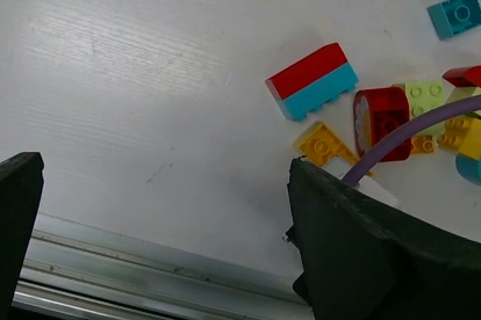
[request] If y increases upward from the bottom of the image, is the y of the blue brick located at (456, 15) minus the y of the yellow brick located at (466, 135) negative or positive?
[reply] positive
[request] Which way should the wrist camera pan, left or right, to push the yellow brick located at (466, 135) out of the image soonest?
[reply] left
